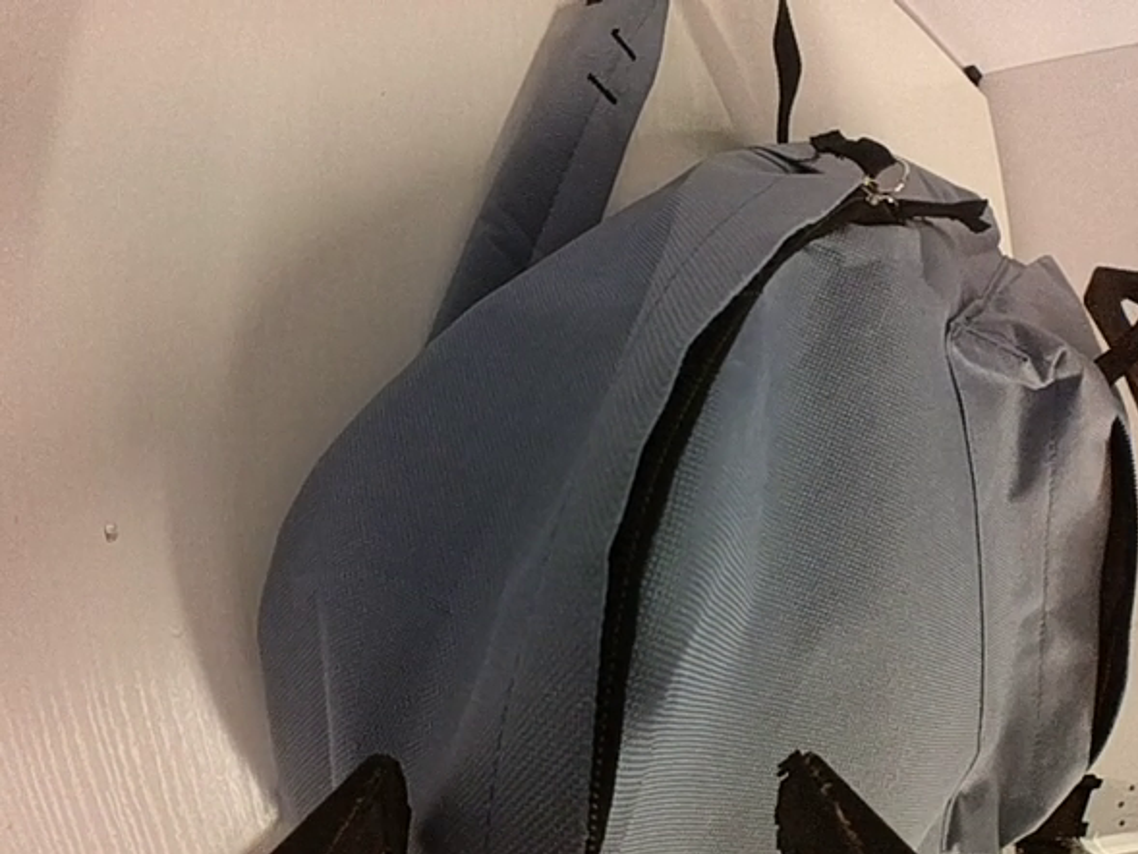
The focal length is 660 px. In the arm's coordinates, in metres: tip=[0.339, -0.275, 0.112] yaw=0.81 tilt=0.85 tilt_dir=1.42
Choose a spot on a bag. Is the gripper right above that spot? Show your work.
Bag: pixel (744, 474)
Spot straight below the gripper: (343, 634)
Error right in the image: about 0.039 m
Error up in the image: about 0.047 m
Image right, in the arm's axes = (cos(yaw), sin(yaw)) = (cos(0.81), sin(0.81)) = (0.689, 0.724)
Image up, in the arm's axes = (-sin(yaw), cos(yaw)) = (-0.724, 0.689)
Move = error right * image right + error up * image up = 0.039 * (0.689, 0.724) + 0.047 * (-0.724, 0.689) = (-0.007, 0.061) m
New position = tip + move = (0.339, -0.275) + (-0.007, 0.061) = (0.332, -0.214) m
Length of the move = sqrt((-0.007)^2 + 0.061^2) = 0.061 m
Lined up (within 0.02 m)? 0.061 >= 0.02, so no
